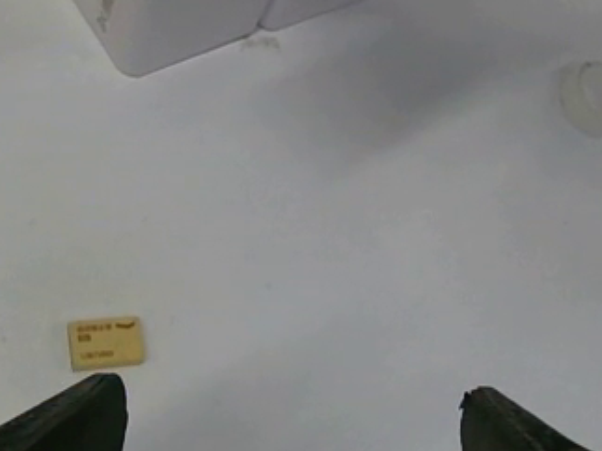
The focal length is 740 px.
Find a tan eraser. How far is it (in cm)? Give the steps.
Position in the image: (101, 341)
Endpoints: (69, 347), (143, 339)
Apparent size = sqrt((143 - 69)^2 + (347 - 339)^2) = 74 px
Real size ≈ 3.3 cm
Depth = focal length * real size / apparent size = 740 * 3.3 / 74 = 33.0 cm
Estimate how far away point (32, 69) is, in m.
0.376
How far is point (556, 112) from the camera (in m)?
0.512
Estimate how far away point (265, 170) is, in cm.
41.1
